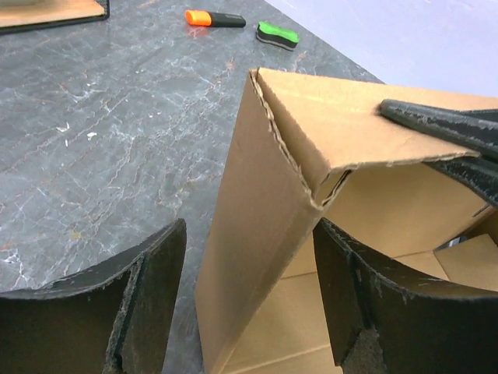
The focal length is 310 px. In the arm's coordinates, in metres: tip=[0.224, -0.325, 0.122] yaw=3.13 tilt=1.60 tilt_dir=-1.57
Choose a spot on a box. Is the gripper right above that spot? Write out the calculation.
Box: pixel (313, 153)
Spot straight below the gripper: (250, 226)
Error right in the image ≈ -0.007 m, after correcting for the viewing angle (in raw pixels, the point is right of the landing spot)
Error up in the image ≈ -0.028 m, after correcting for the viewing angle (in raw pixels, the point is above the landing spot)
Image right, in the arm's axes = (cos(yaw), sin(yaw)) = (cos(3.13), sin(3.13)) = (-1.000, 0.012)
Image up, in the arm's axes = (-sin(yaw), cos(yaw)) = (-0.012, -1.000)
Move = error right · image right + error up · image up = -0.007 · (-1.000, 0.012) + (-0.028) · (-0.012, -1.000) = (0.007, 0.028) m
Goal = tip + move = (0.224, -0.325) + (0.007, 0.028) = (0.231, -0.297) m
Length of the move = √(0.007² + 0.028²) = 0.029 m
Lined up (within 0.02 m)? 0.029 ≥ 0.02, so no
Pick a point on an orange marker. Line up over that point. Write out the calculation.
Orange marker: pixel (196, 17)
Spot straight below the gripper: (250, 226)
Error right in the image ≈ -0.065 m
Error up in the image ≈ 0.417 m
Image right, in the arm's axes = (cos(yaw), sin(yaw)) = (cos(3.13), sin(3.13)) = (-1.000, 0.012)
Image up, in the arm's axes = (-sin(yaw), cos(yaw)) = (-0.012, -1.000)
Move = error right · image right + error up · image up = -0.065 · (-1.000, 0.012) + 0.417 · (-0.012, -1.000) = (0.060, -0.418) m
Goal = tip + move = (0.224, -0.325) + (0.060, -0.418) = (0.284, -0.743) m
Length of the move = √(0.060² + (-0.418)²) = 0.422 m
Lined up already (within 0.02 m)? 0.422 ≥ 0.02, so no
